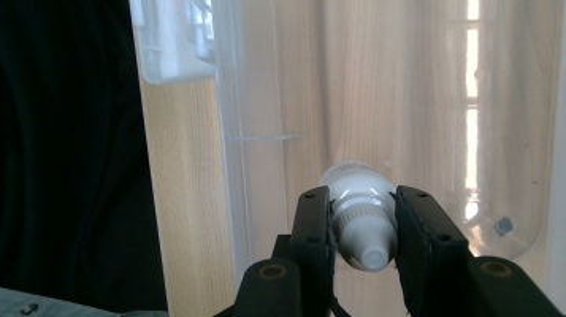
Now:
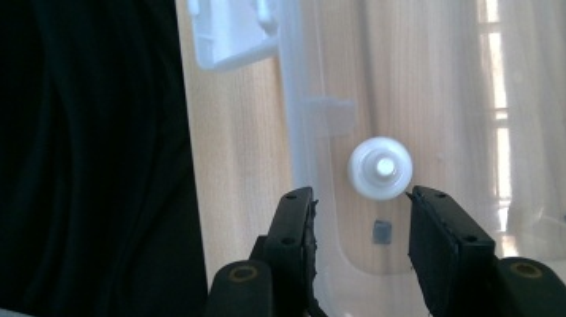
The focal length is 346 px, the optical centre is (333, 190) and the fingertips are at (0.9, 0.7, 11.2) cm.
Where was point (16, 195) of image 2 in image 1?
out of view
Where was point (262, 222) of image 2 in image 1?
[216, 216]
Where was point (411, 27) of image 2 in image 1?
[368, 35]
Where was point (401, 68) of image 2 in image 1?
[356, 77]
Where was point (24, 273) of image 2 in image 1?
out of view
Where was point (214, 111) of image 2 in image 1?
[170, 105]
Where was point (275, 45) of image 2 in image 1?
[214, 75]
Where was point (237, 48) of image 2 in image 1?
[182, 67]
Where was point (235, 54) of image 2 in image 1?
[180, 75]
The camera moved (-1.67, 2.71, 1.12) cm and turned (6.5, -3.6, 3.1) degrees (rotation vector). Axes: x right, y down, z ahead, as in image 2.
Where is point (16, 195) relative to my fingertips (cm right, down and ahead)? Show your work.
In image 1: out of view, so can't triangulate
Depth by eye ~ 21.8 cm
Right of the camera ~ -20.2 cm
Down from the camera ~ 0.4 cm
Offset = (right, down, depth) - fingertips = (-20.2, 0.4, 21.8) - (0.9, 0.7, 11.2) = (-21.1, -0.3, 10.6) cm
Between the fingers? no
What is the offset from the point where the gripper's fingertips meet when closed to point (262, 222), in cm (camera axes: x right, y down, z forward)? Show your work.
In image 1: (216, 216)
Lens distortion: small
With the camera's turn undone = (216, 216) rotated by (-6.5, 3.6, -3.1) degrees = (241, 261)
Parallax in y = 261 - 222 = 39 px
Pixels from centre = 261 - 190 = 71 px
Depth = (focal length * move down - pixels from centre * move ahead) / parallax = (346 * 2.71 - 71 * 1.12) / 39 = (937.66 - 79.52) / 39 = 858.14 / 39 = 22.0 cm
Right of the camera = (x - centre x) * depth / focal length = (262 - 333) * 22.0 / 346 = -4.5 cm
Down from the camera = (y - centre y) * depth / focal length = (222 - 190) * 22.0 / 346 = 2.0 cm
Offset = (right, down, depth) - fingertips = (-4.5, 2.0, 22.0) - (0.9, 0.7, 11.2) = (-5.4, 1.3, 10.8) cm
Between the fingers? no
